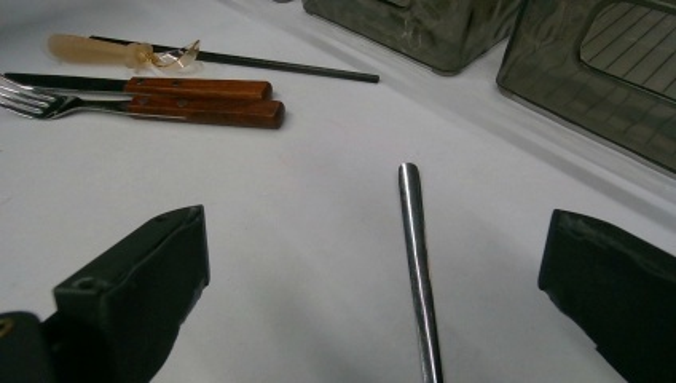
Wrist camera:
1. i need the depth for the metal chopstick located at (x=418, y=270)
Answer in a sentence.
The distance from the camera to the metal chopstick located at (x=418, y=270) is 137 mm.
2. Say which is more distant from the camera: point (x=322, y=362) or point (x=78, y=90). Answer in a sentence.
Of point (x=322, y=362) and point (x=78, y=90), the one sitting further away is point (x=78, y=90).
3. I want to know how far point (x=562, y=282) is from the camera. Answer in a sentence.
The camera sees point (x=562, y=282) at a depth of 82 mm.
